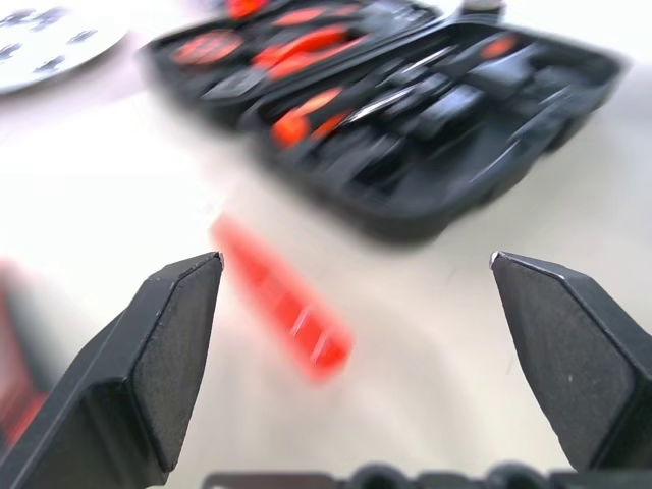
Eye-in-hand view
Query: Looking at this photo, would you say pixel 300,227 is nearer to the camera than pixel 468,414?
Result: No
Query: I'm wondering how far pixel 7,289 is from pixel 468,414. Tell me briefly.
Result: That's roughly 7.6 inches.
Query: Camera-to-pixel 7,289 range? Tell me briefly.
Result: Pixel 7,289 sits about 6.8 inches away.
Query: depth of pixel 44,326
Tell me briefly.
Result: The camera is 6.3 inches from pixel 44,326.
Query: is pixel 246,39 nearer to camera compared to pixel 406,384
Result: No
Query: Measure pixel 406,384 to pixel 44,326, straight line. Tell me briefly.
Result: Roughly 5.7 inches.
Query: What distance is pixel 251,207 from the camera at? Tell me briefly.
Result: I'd say 8.3 inches.
Query: Tell me how far it is between pixel 300,227 and pixel 246,39. Tell me briefly.
Result: My estimate is 7.9 inches.
